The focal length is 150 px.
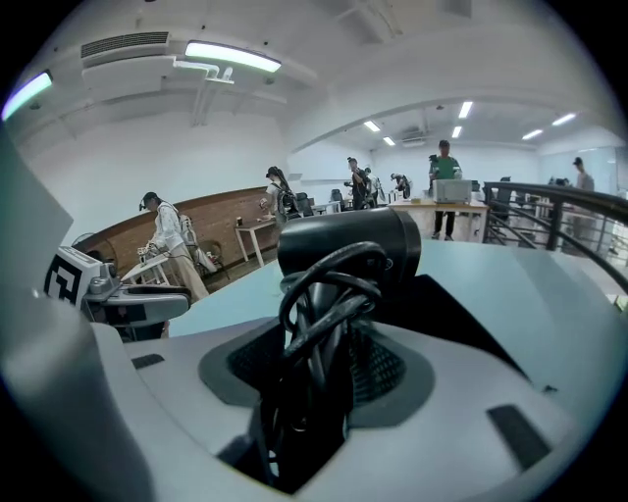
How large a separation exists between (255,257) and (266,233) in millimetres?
570

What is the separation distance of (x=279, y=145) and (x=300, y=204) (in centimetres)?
148.1

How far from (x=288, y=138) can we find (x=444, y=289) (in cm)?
374.6

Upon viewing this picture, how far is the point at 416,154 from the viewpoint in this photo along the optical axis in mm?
4779

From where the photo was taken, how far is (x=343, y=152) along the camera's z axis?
4.822m

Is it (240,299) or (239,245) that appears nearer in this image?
(240,299)

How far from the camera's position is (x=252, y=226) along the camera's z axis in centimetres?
224.9

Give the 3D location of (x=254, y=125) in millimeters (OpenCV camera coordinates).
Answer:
(-1292, -2594, 2477)

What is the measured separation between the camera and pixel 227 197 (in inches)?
96.87

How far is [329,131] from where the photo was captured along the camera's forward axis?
227.7cm

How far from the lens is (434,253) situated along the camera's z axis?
1.369ft

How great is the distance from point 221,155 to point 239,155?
0.365 m

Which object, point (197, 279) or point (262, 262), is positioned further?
point (262, 262)

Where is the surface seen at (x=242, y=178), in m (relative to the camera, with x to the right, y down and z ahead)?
(-1.407, -1.325, 2.549)

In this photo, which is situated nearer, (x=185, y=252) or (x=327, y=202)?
(x=185, y=252)

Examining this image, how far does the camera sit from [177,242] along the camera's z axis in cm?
130.0

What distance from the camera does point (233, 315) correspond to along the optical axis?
319 millimetres
